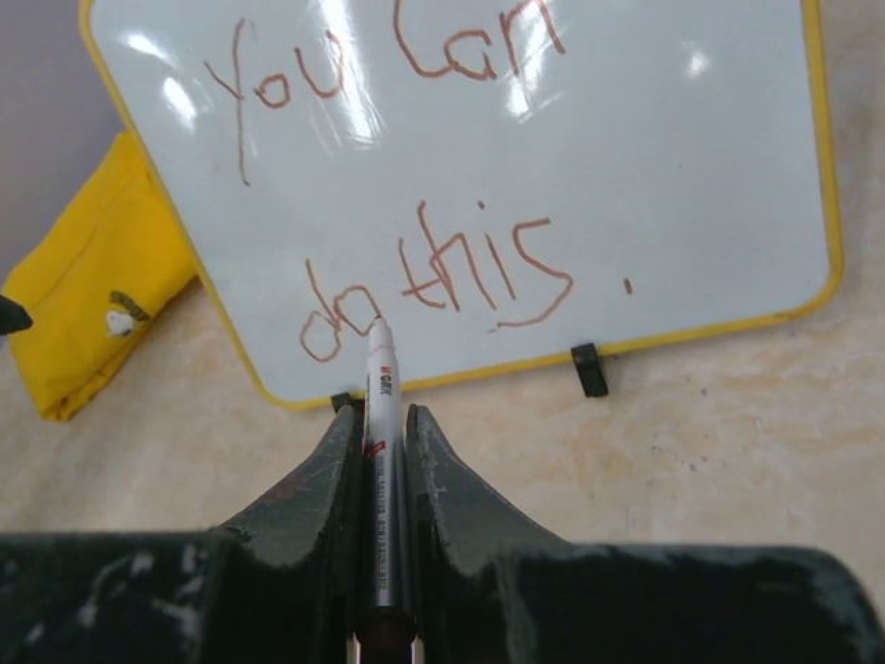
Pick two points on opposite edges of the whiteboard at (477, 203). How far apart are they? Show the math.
Actual size ≈ 35.6 cm
Opposite edges: (172, 203), (834, 203)
Size in the image = 834 - 172 = 662 px
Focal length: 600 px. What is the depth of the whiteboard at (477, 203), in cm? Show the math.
Distance = focal length * actual size / size in the image = 600 * 35.6 / 662 = 32.3 cm
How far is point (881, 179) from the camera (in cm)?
33.4
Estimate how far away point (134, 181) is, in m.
0.573
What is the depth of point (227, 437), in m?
0.475
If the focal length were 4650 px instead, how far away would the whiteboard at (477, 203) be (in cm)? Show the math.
Distance = focal length * actual size / size in the image = 4650 * 35.6 / 662 = 250.1 cm
